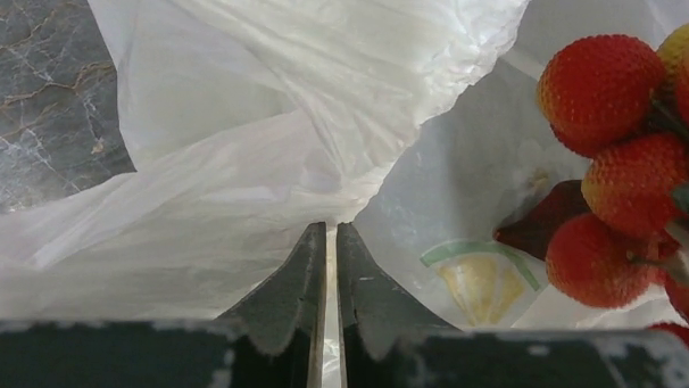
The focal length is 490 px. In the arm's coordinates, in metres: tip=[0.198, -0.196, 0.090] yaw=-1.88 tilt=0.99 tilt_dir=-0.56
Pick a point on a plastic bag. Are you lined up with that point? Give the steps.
Plastic bag: pixel (307, 18)
Spot straight below the gripper: (268, 226)
Gap right in the image ≈ -0.008 m (measured parallel to the ground, though from here the point appears right of the landing spot)
Gap up in the image ≈ 0.066 m
Image right, in the arm's axes = (cos(yaw), sin(yaw)) = (cos(-1.88), sin(-1.88)) = (-0.304, -0.953)
Image up, in the arm's axes = (-sin(yaw), cos(yaw)) = (0.953, -0.304)
Move = gap right × image right + gap up × image up = -0.008 × (-0.304, -0.953) + 0.066 × (0.953, -0.304) = (0.065, -0.012) m
Target = tip + move = (0.198, -0.196) + (0.065, -0.012) = (0.263, -0.208) m
Distance to move = √(0.065² + (-0.012)²) = 0.066 m
Lined up (within 0.02 m)? 0.066 ≥ 0.02, so no
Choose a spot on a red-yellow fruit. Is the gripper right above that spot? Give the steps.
Red-yellow fruit: pixel (592, 274)
Spot straight below the gripper: (268, 226)
Gap right in the image ≈ 0.064 m
Gap up in the image ≈ -0.010 m
Image right, in the arm's axes = (cos(yaw), sin(yaw)) = (cos(-1.88), sin(-1.88)) = (-0.304, -0.953)
Image up, in the arm's axes = (-sin(yaw), cos(yaw)) = (0.953, -0.304)
Move = gap right × image right + gap up × image up = 0.064 × (-0.304, -0.953) + (-0.010) × (0.953, -0.304) = (-0.029, -0.058) m
Target = tip + move = (0.198, -0.196) + (-0.029, -0.058) = (0.169, -0.254) m
Distance to move = √((-0.029)² + (-0.058)²) = 0.065 m
Lined up (within 0.02 m)? 0.065 ≥ 0.02, so no
